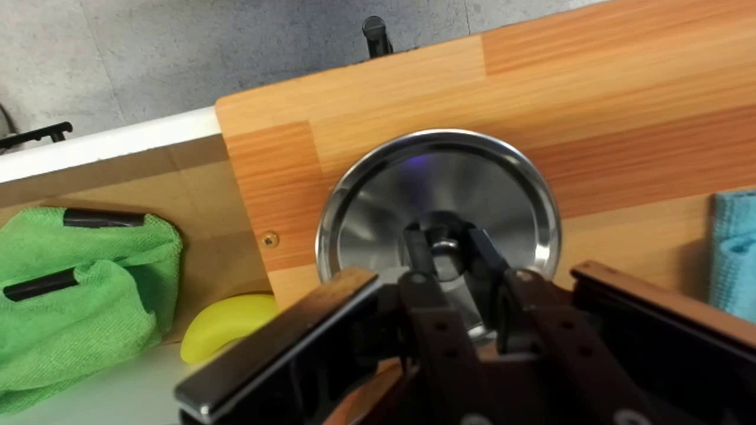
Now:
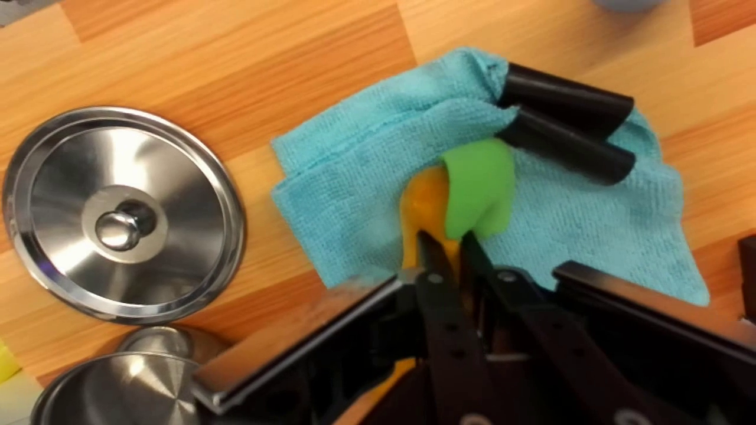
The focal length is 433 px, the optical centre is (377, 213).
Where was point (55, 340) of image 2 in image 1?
hidden
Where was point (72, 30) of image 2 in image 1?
[479, 63]
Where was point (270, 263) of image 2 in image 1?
hidden
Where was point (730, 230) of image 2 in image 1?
out of view
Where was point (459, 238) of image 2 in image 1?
out of view
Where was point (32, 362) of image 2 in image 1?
hidden
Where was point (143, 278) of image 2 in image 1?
hidden
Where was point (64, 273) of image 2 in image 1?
hidden
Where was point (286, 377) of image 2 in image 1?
on the gripper
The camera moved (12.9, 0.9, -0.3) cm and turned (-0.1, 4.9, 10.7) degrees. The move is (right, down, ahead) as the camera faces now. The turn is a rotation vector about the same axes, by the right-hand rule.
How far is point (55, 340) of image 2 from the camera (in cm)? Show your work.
Match in image 1: hidden, so can't triangulate
Estimated depth ≈ 20.6 cm
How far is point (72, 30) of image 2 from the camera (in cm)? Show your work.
Match in image 1: (479, 63)
Lens distortion: small
Without the rotation = (479, 63) rotated by (0.1, -4.9, -10.7) degrees = (412, 51)
Parallax in x = 412 - 72 = 340 px
Pixels from centre = 412 - 377 = 35 px
Depth = (focal length · move right - pixels from centre · move ahead) / parallax = (433 · 12.9 - 35 · (-0.3)) / 340 = (5585.7 - (-10.5)) / 340 = 5596.2 / 340 = 16.5 cm
